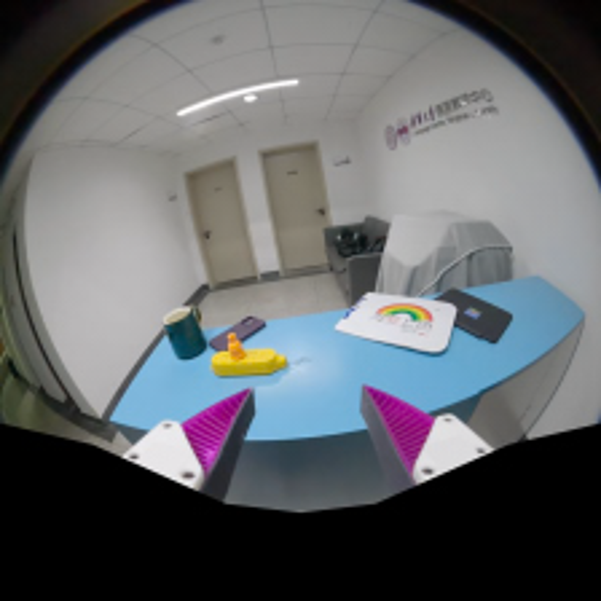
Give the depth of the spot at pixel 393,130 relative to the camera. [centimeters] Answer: I'd estimate 177.8 cm.
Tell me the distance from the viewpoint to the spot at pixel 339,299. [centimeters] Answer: Its depth is about 274.1 cm.
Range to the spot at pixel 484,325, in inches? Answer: Roughly 17.7 in.
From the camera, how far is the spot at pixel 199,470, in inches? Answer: The spot at pixel 199,470 sits about 2.5 in away.
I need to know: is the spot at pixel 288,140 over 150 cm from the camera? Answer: yes
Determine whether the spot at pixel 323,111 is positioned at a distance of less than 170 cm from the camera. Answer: no
